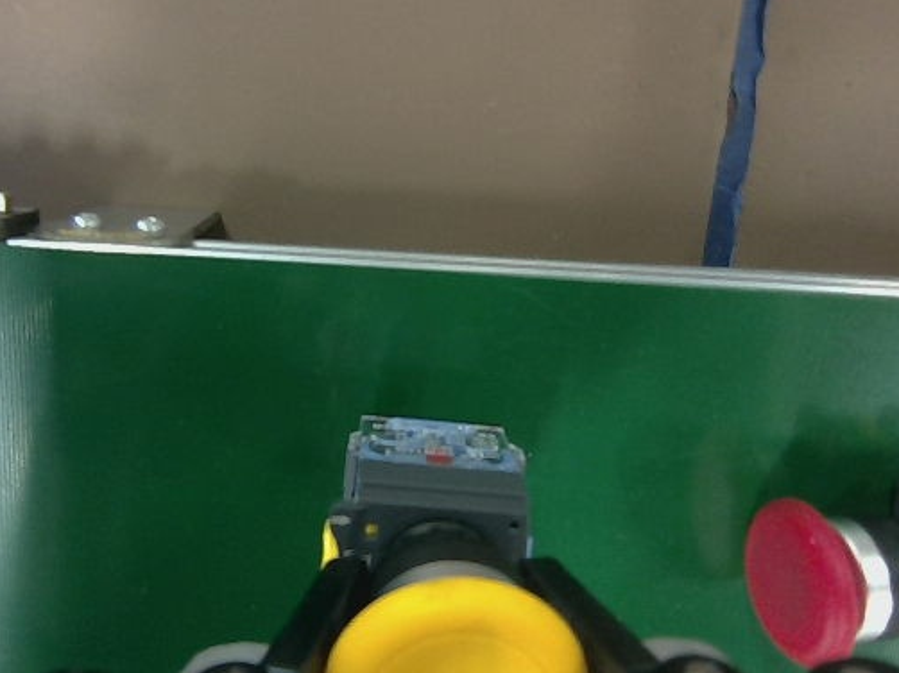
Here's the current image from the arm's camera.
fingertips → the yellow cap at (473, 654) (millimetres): 42
